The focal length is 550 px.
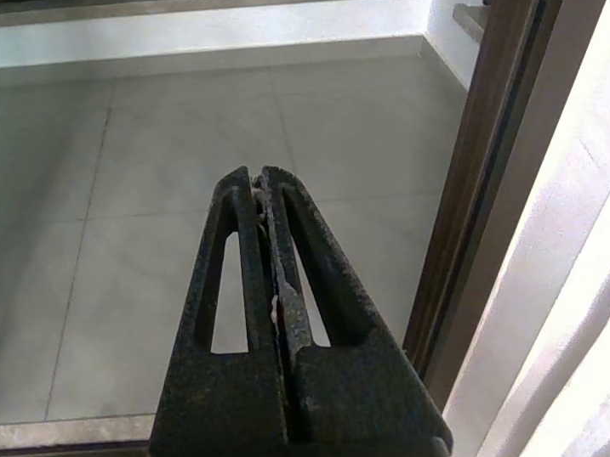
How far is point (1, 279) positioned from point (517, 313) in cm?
120.9

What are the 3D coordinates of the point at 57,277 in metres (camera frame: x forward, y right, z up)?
(1.293, -0.620, -0.124)

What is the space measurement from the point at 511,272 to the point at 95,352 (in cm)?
94.3

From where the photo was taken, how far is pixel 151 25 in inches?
78.42

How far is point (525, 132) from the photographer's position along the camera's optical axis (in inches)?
17.79

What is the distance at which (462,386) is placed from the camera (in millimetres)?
678

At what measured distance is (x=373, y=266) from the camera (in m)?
1.383

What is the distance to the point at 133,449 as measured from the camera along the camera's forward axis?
0.983m

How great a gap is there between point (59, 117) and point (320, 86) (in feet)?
2.923

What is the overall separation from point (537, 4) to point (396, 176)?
119.6cm

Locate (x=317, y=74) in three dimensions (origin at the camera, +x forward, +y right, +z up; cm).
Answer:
(192.5, 3.7, 54.3)

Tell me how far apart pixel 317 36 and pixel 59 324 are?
1506mm

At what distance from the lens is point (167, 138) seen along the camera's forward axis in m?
1.670

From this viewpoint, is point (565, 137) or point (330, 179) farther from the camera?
point (330, 179)

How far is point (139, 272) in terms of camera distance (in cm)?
132.2

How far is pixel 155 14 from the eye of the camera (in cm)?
197.8

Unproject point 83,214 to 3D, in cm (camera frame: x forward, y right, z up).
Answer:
(143.5, -61.2, 3.8)

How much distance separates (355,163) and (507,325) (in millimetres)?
1125

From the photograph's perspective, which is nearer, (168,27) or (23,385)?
(23,385)

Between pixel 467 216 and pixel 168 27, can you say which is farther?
pixel 168 27

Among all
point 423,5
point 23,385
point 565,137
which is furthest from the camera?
point 423,5

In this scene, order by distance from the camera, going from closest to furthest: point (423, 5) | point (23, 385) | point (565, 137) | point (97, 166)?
point (565, 137)
point (23, 385)
point (97, 166)
point (423, 5)

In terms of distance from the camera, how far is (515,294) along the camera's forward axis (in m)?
0.528
